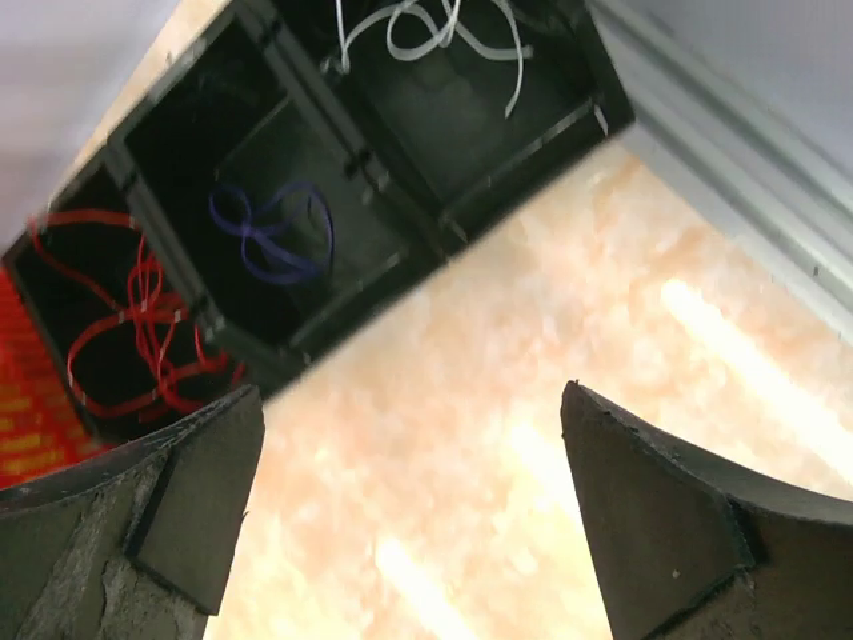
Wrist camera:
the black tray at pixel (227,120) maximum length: 17.9cm
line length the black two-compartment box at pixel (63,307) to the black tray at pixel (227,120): 16.8cm
